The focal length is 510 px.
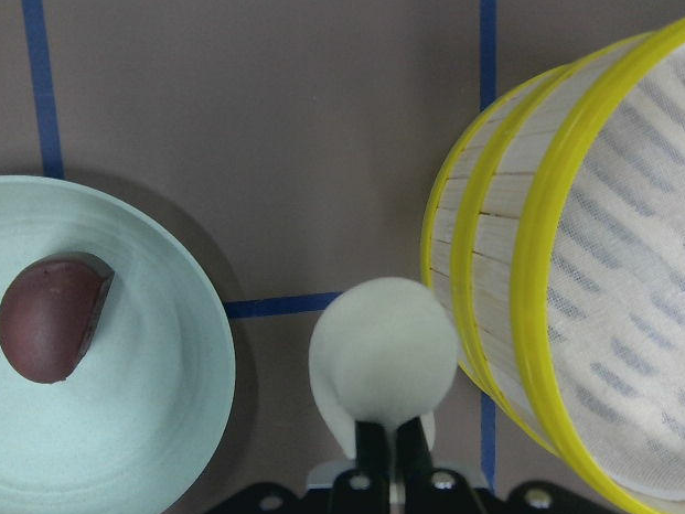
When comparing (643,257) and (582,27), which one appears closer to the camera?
(643,257)

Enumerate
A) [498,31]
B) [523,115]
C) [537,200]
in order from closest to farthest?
[537,200]
[523,115]
[498,31]

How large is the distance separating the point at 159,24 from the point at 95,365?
0.188m

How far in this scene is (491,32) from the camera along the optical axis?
0.292 metres

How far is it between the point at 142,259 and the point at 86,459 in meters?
0.120

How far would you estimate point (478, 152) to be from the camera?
243mm

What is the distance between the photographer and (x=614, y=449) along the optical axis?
23.7 cm

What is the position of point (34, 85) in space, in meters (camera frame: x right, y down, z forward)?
(-0.159, -0.088, 0.263)

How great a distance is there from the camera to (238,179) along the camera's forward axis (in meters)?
0.284

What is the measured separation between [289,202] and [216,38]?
0.095m

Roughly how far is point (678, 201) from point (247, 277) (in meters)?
0.219

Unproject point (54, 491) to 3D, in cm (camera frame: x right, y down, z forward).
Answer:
(-16.2, 13.2, 28.8)

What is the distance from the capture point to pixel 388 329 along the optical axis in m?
0.168

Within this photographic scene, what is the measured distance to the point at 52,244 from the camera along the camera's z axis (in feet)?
0.892

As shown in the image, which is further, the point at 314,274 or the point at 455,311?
the point at 314,274

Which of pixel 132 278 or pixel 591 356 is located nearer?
pixel 591 356

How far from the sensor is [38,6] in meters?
0.258

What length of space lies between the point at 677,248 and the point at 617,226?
0.111ft

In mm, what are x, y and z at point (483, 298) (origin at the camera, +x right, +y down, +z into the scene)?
(59, 17, 214)

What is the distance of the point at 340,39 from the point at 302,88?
0.034 meters

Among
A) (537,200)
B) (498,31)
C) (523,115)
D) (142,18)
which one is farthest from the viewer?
(498,31)

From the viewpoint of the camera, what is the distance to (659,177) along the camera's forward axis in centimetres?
22.5

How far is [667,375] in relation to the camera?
0.240 metres
